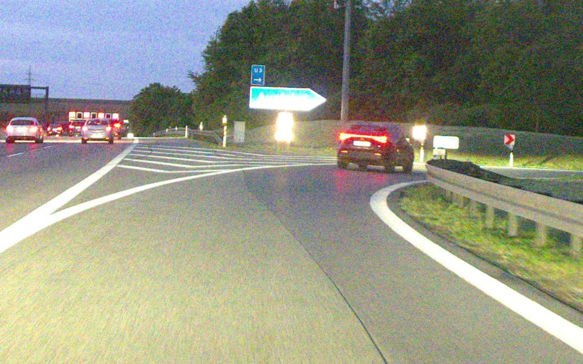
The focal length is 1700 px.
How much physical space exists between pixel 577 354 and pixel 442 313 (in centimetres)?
220

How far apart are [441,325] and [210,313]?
1.75 m

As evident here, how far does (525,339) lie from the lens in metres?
11.6

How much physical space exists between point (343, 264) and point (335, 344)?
19.4 ft

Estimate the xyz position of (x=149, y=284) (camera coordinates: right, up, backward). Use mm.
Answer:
(-1234, -883, -14705)

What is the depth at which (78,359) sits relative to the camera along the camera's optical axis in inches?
403

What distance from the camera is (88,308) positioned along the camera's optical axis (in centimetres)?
1286

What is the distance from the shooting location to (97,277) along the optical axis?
15131 millimetres

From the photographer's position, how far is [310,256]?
18.0 metres

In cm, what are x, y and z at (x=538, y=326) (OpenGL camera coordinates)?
(180, -104, -1246)

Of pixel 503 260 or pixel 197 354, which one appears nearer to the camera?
pixel 197 354

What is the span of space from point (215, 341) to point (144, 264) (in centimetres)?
539

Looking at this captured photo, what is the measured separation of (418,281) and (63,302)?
366 cm

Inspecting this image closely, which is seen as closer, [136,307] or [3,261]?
[136,307]

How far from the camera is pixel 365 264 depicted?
56.3 ft

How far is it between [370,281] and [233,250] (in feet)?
11.3

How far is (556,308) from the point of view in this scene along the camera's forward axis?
1369 centimetres

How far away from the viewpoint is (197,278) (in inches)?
601

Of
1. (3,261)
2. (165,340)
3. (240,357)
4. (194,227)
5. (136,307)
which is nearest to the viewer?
(240,357)

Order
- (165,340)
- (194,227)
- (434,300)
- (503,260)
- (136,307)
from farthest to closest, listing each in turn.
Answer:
(194,227), (503,260), (434,300), (136,307), (165,340)

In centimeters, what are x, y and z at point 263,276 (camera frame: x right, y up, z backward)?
(-26, -86, -1555)

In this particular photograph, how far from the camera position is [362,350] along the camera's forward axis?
425 inches

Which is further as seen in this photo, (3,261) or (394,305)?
(3,261)
